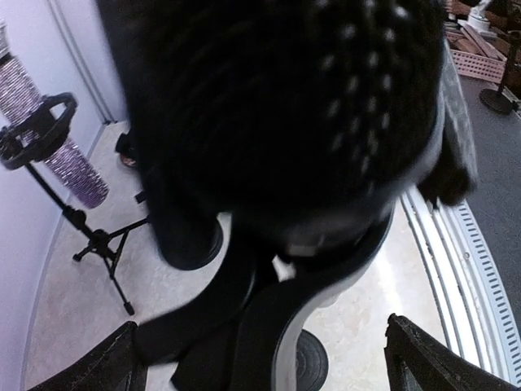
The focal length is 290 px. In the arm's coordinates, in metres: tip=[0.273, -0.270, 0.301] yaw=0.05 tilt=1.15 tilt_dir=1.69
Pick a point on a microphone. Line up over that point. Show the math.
Microphone: pixel (22, 99)
Going straight down, the gripper lands at: (299, 377)
Gap right in the image ≈ -0.198 m
Gap up in the image ≈ 0.159 m
Image right, in the arm's axes = (cos(yaw), sin(yaw)) = (cos(0.05), sin(0.05)) = (0.999, 0.050)
Image up, in the arm's axes = (-sin(yaw), cos(yaw)) = (-0.050, 0.999)
Move = gap right · image right + gap up · image up = -0.198 · (0.999, 0.050) + 0.159 · (-0.050, 0.999) = (-0.206, 0.149) m
Goal = tip + move = (0.273, -0.270) + (-0.206, 0.149) = (0.067, -0.121) m
Length of the move = √((-0.206)² + 0.149²) = 0.254 m
Lined up already (within 0.02 m)? 0.254 ≥ 0.02, so no
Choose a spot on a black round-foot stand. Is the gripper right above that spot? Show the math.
Black round-foot stand: pixel (312, 356)
Going straight down, the gripper lands at: (299, 377)
Gap right in the image ≈ 0.017 m
Gap up in the image ≈ 0.027 m
Image right, in the arm's axes = (cos(yaw), sin(yaw)) = (cos(0.05), sin(0.05)) = (0.999, 0.050)
Image up, in the arm's axes = (-sin(yaw), cos(yaw)) = (-0.050, 0.999)
Move = gap right · image right + gap up · image up = 0.017 · (0.999, 0.050) + 0.027 · (-0.050, 0.999) = (0.016, 0.028) m
Goal = tip + move = (0.273, -0.270) + (0.016, 0.028) = (0.289, -0.242) m
Length of the move = √(0.016² + 0.028²) = 0.032 m
Lined up (within 0.02 m)? 0.032 ≥ 0.02, so no
